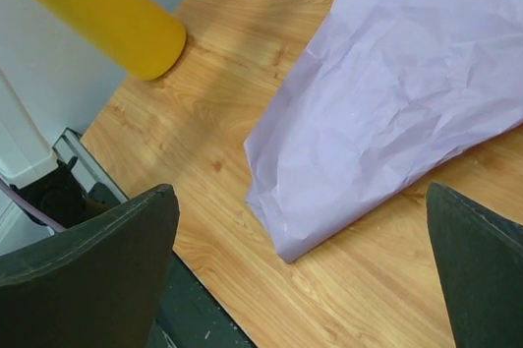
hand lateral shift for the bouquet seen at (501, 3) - Right by 7 inches.
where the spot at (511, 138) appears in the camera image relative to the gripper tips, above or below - Above.
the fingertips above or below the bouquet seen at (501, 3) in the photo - Below.
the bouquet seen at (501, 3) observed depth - 13 inches.
